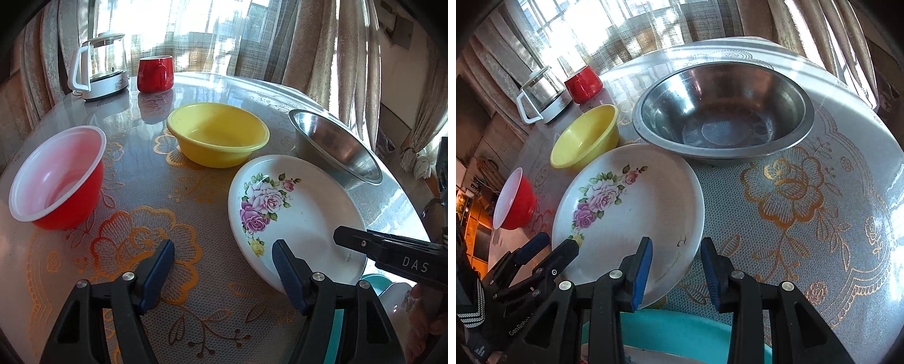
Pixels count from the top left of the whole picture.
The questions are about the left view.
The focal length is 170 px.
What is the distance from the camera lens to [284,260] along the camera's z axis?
0.297 ft

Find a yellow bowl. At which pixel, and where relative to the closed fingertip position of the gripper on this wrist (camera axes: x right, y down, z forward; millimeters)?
(218,137), offset (-5, -112, 91)

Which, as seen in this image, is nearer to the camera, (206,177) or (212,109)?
(206,177)

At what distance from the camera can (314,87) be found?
2.276 feet

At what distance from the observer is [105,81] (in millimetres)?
261

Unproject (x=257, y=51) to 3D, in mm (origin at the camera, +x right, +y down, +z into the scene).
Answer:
(192, -776, 669)

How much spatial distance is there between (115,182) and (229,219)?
4.91 inches

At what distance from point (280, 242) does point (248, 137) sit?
0.15 m

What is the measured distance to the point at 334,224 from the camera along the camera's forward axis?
15.9cm

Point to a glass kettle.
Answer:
(98, 67)

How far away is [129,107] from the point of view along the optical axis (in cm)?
26.5

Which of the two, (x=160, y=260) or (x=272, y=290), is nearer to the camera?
(x=160, y=260)

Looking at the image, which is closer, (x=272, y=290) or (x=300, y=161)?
(x=272, y=290)

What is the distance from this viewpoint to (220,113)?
8.53 inches

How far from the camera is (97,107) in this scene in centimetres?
26.5

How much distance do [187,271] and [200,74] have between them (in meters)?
0.61

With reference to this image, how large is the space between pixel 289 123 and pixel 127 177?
1.038 ft

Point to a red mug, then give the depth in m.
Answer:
(155, 73), 0.276 m

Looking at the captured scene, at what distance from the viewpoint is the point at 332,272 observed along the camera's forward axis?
0.12m

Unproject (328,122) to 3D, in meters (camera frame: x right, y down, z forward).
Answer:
(0.185, -0.127, 0.239)
